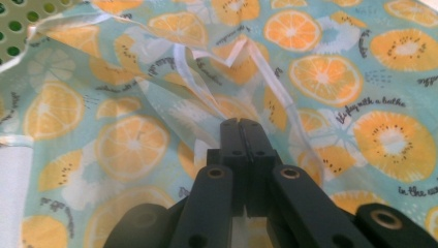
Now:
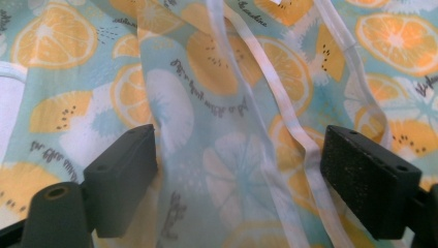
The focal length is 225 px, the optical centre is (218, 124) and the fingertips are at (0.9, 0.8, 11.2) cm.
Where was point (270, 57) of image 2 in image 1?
[225, 113]
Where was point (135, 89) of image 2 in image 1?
[114, 144]
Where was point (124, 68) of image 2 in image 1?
[105, 127]
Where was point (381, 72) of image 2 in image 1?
[309, 107]
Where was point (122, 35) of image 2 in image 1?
[103, 100]
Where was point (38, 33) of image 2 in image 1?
[39, 110]
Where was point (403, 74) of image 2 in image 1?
[326, 106]
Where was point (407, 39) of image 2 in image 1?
[331, 76]
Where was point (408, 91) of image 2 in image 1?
[329, 120]
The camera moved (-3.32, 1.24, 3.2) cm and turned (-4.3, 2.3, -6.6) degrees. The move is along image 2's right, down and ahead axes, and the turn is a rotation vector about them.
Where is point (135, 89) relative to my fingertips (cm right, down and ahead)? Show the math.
In image 1: (114, 144)
Lens distortion: small
With the camera's turn undone = (114, 144) rotated by (4.3, -2.3, 6.6) degrees = (102, 115)
Shift in x = 102 - 135 = -33 px
Pixels from centre = 102 - 218 = -116 px
Depth = (focal length * move right - pixels from centre * move ahead) / shift = (225 * (-3.32) - (-116) * 3.2) / (-33) = (-747 - (-371.2)) / (-33) = -375.8 / (-33) = 11.4 cm
Right of the camera = (x - centre x) * depth / focal length = (135 - 218) * 11.4 / 225 = -4.2 cm
Down from the camera = (y - centre y) * depth / focal length = (89 - 124) * 11.4 / 225 = -1.8 cm
From the fingertips = (right, down, depth) - fingertips = (-4.2, -1.8, 11.4) - (0.9, 0.8, 11.2) = (-5.1, -2.6, 0.2) cm
Is that point where the fingertips would close? no
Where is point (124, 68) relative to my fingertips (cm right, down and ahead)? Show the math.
In image 1: (105, 127)
Lens distortion: small
With the camera's turn undone = (105, 127) rotated by (4.3, -2.3, 6.6) degrees = (94, 96)
Shift in x = 94 - 124 = -30 px
Pixels from centre = 94 - 218 = -124 px
Depth = (focal length * move right - pixels from centre * move ahead) / shift = (225 * (-3.32) - (-124) * 3.2) / (-30) = (-747 - (-396.8)) / (-30) = -350.2 / (-30) = 11.7 cm
Right of the camera = (x - centre x) * depth / focal length = (124 - 218) * 11.7 / 225 = -4.9 cm
Down from the camera = (y - centre y) * depth / focal length = (68 - 124) * 11.7 / 225 = -2.9 cm
From the fingertips = (right, down, depth) - fingertips = (-4.9, -2.9, 11.7) - (0.9, 0.8, 11.2) = (-5.8, -3.7, 0.5) cm
Is that point where the fingertips would close? no
